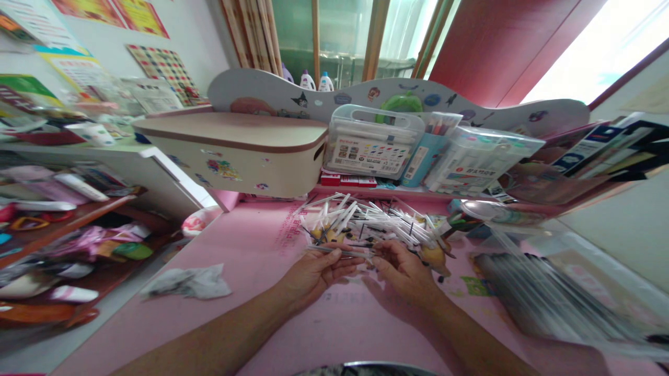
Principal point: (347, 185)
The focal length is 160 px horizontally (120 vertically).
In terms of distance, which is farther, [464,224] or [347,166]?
[464,224]

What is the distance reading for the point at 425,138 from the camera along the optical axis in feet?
0.939

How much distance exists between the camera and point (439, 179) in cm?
31.4

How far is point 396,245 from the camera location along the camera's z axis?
27.6 centimetres

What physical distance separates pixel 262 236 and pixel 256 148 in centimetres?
29.2

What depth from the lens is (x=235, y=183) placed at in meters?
0.258

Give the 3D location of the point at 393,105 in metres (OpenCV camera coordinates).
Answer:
(0.084, -0.196, 0.299)

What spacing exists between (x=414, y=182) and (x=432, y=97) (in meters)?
0.214

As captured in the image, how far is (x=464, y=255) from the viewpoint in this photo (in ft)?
1.229

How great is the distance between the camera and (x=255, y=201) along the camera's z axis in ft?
1.541

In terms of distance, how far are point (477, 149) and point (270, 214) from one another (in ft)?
1.585

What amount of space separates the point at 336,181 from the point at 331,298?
27.3 centimetres

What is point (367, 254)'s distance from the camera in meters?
0.285

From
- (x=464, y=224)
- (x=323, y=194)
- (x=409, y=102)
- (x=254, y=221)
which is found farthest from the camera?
(x=323, y=194)

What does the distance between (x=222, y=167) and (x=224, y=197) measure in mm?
222

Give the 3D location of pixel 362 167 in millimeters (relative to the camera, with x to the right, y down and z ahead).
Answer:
(29, -48, 328)

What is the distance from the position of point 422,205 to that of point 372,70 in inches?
91.49

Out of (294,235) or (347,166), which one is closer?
(347,166)

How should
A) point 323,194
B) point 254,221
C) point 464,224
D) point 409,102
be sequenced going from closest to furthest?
point 409,102 < point 464,224 < point 254,221 < point 323,194

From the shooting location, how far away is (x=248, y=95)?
30.8cm

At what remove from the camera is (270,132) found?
0.781ft

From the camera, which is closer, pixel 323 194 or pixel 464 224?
pixel 464 224

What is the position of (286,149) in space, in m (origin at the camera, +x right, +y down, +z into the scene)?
(-0.078, -0.060, 0.206)
